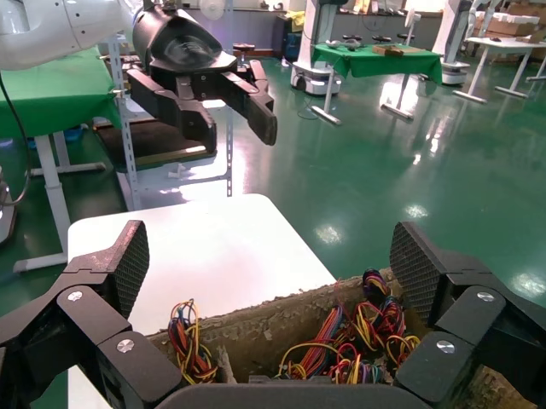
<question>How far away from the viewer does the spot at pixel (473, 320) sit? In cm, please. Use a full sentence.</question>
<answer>The distance from the camera to the spot at pixel (473, 320) is 8.9 cm.</answer>
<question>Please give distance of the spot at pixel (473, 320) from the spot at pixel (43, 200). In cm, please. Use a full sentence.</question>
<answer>Going straight from the spot at pixel (473, 320) to the spot at pixel (43, 200) covers 247.7 cm.</answer>
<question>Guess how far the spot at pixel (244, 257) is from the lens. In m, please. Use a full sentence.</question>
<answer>Along the camera's viewing axis, the spot at pixel (244, 257) is 0.882 m out.</answer>
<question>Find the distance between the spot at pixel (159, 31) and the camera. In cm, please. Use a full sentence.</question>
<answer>The z-distance from the camera to the spot at pixel (159, 31) is 32.9 cm.</answer>
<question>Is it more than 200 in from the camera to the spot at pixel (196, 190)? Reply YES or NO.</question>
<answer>NO</answer>
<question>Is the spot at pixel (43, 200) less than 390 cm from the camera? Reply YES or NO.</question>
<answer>YES</answer>
